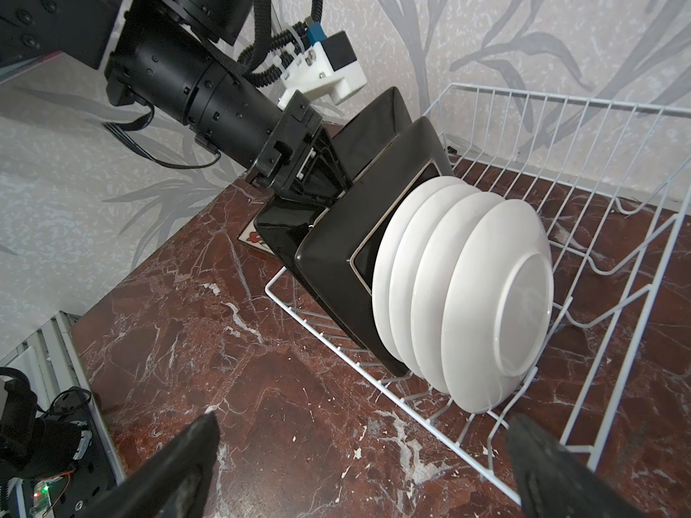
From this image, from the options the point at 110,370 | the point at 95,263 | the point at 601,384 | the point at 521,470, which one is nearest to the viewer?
the point at 521,470

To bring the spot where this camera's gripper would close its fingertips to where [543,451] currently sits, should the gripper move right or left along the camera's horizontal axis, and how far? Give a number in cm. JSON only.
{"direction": "right", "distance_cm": 4.8}

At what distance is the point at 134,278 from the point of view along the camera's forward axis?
0.635 metres

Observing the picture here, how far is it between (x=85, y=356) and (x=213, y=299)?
255 mm

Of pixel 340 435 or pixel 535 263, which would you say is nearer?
pixel 535 263

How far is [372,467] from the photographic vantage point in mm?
326

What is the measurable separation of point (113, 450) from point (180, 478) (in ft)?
1.632

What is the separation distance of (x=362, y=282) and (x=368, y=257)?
0.022 meters

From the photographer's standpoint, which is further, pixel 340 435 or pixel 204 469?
pixel 340 435

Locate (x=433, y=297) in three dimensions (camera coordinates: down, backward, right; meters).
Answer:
(0.030, -0.238, 0.073)

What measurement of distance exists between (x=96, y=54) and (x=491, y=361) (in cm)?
34.3

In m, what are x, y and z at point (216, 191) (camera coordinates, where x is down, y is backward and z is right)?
(-0.166, -0.784, -0.336)

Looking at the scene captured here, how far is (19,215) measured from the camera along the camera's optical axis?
547 mm

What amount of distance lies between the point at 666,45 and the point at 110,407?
0.879 meters

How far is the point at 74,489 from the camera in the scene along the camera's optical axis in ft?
1.329

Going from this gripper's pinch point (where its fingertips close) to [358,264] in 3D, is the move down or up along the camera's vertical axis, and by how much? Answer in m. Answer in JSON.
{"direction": "up", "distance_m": 0.046}

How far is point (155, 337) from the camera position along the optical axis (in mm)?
527

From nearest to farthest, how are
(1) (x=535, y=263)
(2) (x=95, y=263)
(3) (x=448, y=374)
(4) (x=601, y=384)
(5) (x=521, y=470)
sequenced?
1. (5) (x=521, y=470)
2. (3) (x=448, y=374)
3. (1) (x=535, y=263)
4. (4) (x=601, y=384)
5. (2) (x=95, y=263)

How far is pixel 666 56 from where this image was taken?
0.328 m

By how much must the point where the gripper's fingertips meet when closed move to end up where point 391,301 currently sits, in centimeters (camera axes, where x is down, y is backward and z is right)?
(-1.6, -16.5, 3.8)

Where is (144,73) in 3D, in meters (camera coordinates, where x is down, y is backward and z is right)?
(-0.119, -0.207, -0.137)

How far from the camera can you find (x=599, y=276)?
365 millimetres

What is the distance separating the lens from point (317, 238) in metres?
0.248

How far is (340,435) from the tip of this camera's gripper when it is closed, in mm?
300

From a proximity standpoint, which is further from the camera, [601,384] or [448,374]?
[601,384]

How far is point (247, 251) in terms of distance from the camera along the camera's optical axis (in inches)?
22.92

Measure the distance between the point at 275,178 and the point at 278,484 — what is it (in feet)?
1.076
